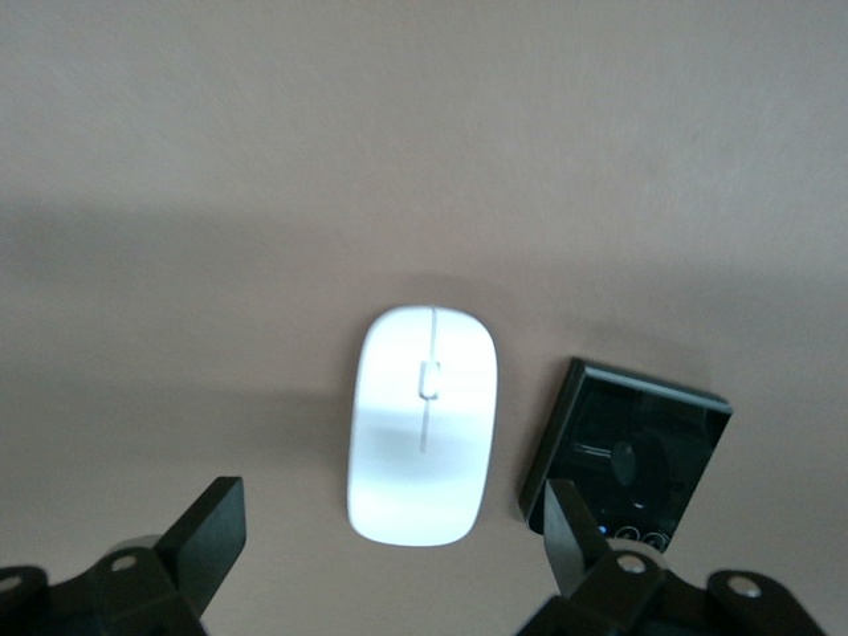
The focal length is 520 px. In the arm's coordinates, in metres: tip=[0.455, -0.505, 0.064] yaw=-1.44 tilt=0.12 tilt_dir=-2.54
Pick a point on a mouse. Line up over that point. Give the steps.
Mouse: at (425, 396)
Spot straight below the gripper: (396, 460)
Gap right in the picture ≈ 0.013 m
Gap up in the picture ≈ 0.027 m
Picture right, in the arm's axes = (cos(yaw), sin(yaw)) = (cos(-1.44), sin(-1.44)) = (0.130, -0.991)
Picture up, in the arm's axes = (-sin(yaw), cos(yaw)) = (0.991, 0.130)
Move = gap right × picture right + gap up × picture up = 0.013 × (0.130, -0.991) + 0.027 × (0.991, 0.130) = (0.028, -0.009) m
Target = tip + move = (0.455, -0.505) + (0.028, -0.009) = (0.483, -0.514) m
Distance to move = √(0.028² + (-0.009)²) = 0.029 m
Lined up already (within 0.02 m)? 0.029 ≥ 0.02, so no
